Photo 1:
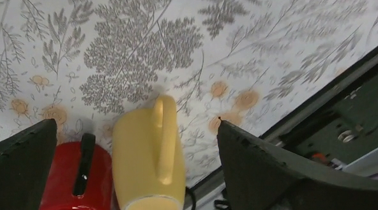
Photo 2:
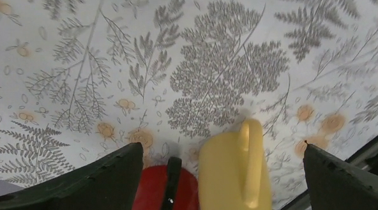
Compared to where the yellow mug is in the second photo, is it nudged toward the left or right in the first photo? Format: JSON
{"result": "left"}
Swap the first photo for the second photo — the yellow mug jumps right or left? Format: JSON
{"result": "right"}
